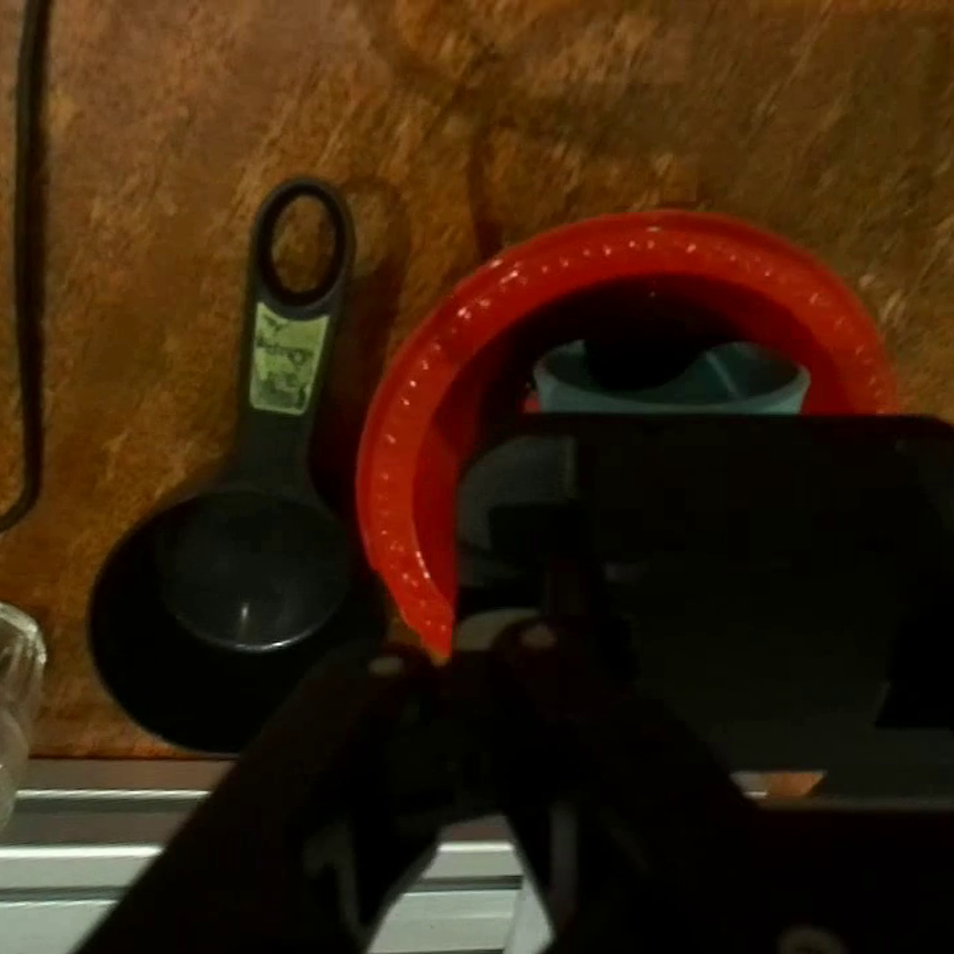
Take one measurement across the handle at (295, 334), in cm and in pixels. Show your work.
Actual size ≈ 2.1 cm
Edges: (244, 329), (332, 339)
Size in the image = √((332 - 244)² + (339 - 329)²) = 89 px
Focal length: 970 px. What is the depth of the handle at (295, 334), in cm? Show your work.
Distance = focal length × actual size / size in the image = 970 × 2.1 / 89 = 22.9 cm
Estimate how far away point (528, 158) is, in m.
0.261
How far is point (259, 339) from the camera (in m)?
0.234
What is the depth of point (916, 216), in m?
0.289
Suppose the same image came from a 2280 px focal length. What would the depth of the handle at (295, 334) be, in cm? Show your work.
Distance = focal length × actual size / size in the image = 2280 × 2.1 / 89 = 53.8 cm
